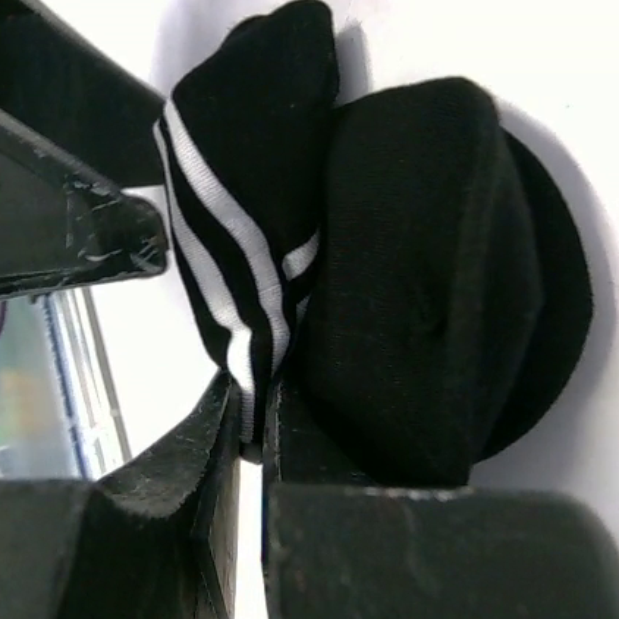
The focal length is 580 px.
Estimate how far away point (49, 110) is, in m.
0.160
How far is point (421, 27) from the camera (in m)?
0.100
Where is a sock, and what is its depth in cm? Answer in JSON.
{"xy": [244, 125], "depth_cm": 11.3}
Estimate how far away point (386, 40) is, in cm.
10.7
